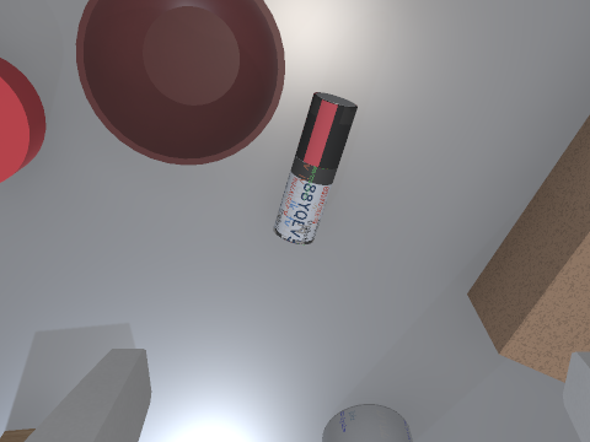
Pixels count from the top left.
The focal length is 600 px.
Quick one: depth of the battery seen at (314, 167)? Use cm.
Answer: 27.1
What is the depth value of the surface at (411, 60)? Use cm.
Answer: 27.3
Depth of the bowl seen at (181, 74) from the viewer? Use cm.
Answer: 27.2
Looking at this photo, what's the depth of the surface at (58, 82)? Use cm.
Answer: 27.7
